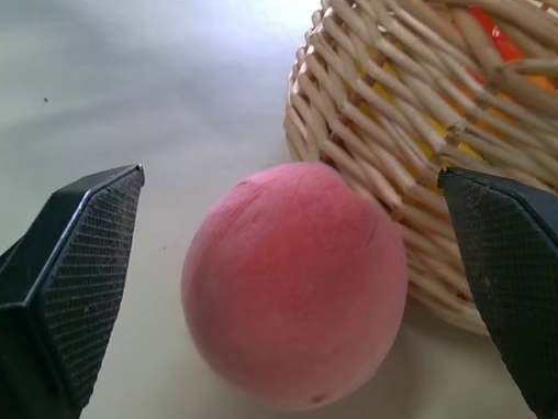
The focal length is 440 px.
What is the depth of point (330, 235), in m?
0.115
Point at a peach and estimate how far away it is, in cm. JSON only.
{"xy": [294, 280], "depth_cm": 10.9}
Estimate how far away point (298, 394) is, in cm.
10.9
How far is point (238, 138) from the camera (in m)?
0.226
